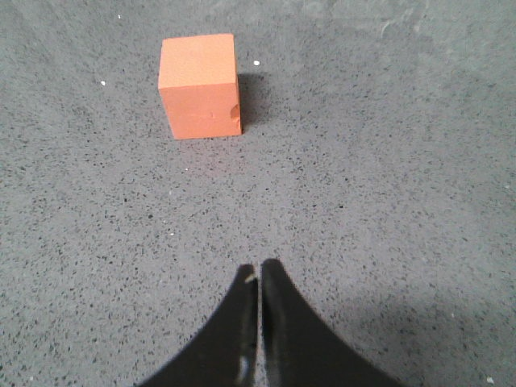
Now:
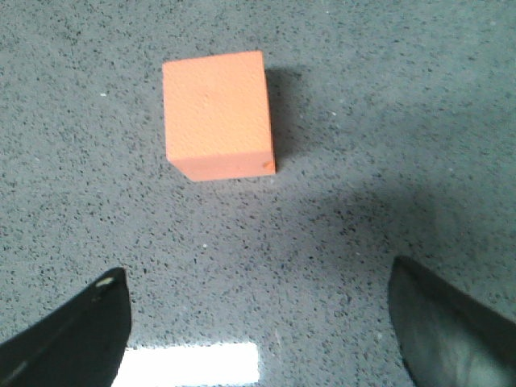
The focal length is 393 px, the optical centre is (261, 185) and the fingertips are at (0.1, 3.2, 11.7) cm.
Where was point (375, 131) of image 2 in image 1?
[318, 109]
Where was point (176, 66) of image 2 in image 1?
[173, 41]
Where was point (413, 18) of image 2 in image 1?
[343, 48]
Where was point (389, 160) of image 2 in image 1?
[328, 126]
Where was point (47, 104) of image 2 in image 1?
[67, 93]
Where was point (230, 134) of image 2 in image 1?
[205, 75]
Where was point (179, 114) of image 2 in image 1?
[170, 64]
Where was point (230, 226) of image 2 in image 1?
[202, 169]
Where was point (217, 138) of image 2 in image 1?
[196, 75]
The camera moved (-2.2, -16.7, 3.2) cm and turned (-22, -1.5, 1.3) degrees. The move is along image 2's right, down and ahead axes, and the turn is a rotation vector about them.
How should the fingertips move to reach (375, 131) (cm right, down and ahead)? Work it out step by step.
Match in image 1: (318, 109)
Lens distortion: small
Corrected for the turn = (318, 109) rotated by (22, 1.5, -1.3) degrees = (335, -72)
Parallax in y = -72 − 131 = -203 px
Pixels from centre = -72 − 185 = -257 px
Depth = (focal length × move down − pixels from centre × move ahead) / parallax = (393 × (-16.7) − (-257) × 3.2) / (-203) = (-6563.1 − (-822.4)) / (-203) = -5740.7 / (-203) = 28.3 cm
Right of the camera = (x − centre x) × depth / focal length = (375 − 261) × 28.3 / 393 = 8.2 cm
Down from the camera = (y − centre y) × depth / focal length = (131 − 185) × 28.3 / 393 = -3.9 cm
Offset = (right, down, depth) − fingertips = (8.2, -3.9, 28.3) − (0.1, 3.2, 11.7) = (8.1, -7.1, 16.6) cm
Between the fingers? no
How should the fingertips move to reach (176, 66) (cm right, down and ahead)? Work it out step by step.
Match in image 1: (173, 41)
Lens distortion: small
Corrected for the turn = (173, 41) rotated by (22, 1.5, -1.3) degrees = (156, -166)
Parallax in y = -166 − 66 = -232 px
Pixels from centre = -166 − 185 = -351 px
Depth = (focal length × move down − pixels from centre × move ahead) / parallax = (393 × (-16.7) − (-351) × 3.2) / (-232) = (-6563.1 − (-1123.2)) / (-232) = -5439.9 / (-232) = 23.4 cm
Right of the camera = (x − centre x) × depth / focal length = (176 − 261) × 23.4 / 393 = -5.1 cm
Down from the camera = (y − centre y) × depth / focal length = (66 − 185) × 23.4 / 393 = -7.1 cm
Offset = (right, down, depth) − fingertips = (-5.1, -7.1, 23.4) − (0.1, 3.2, 11.7) = (-5.2, -10.3, 11.7) cm
Between the fingers? no
